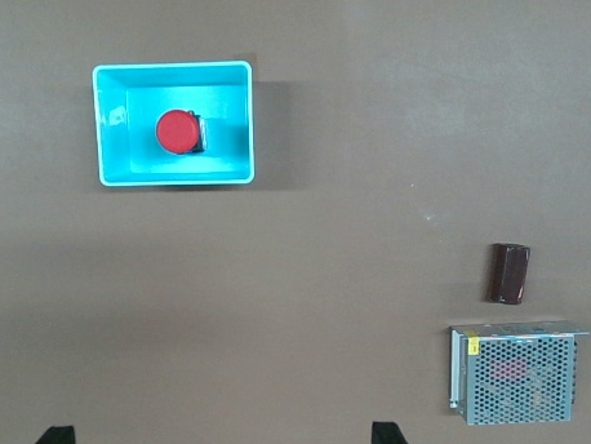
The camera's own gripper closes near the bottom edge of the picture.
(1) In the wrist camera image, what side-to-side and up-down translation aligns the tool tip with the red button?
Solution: Aiming the tool tip at the red button without moving forward requires 61 mm left and 145 mm up.
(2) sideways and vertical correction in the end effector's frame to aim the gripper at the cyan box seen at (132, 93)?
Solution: The sideways and vertical offset from the gripper's axis to the cyan box seen at (132, 93) is 121 mm left and 189 mm up.
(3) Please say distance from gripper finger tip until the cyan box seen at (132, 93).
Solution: Distance from the fingertips to the cyan box: 432 mm.
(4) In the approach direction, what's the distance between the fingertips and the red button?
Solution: For the fingertips to be even with the red button, the arm must advance 295 mm.
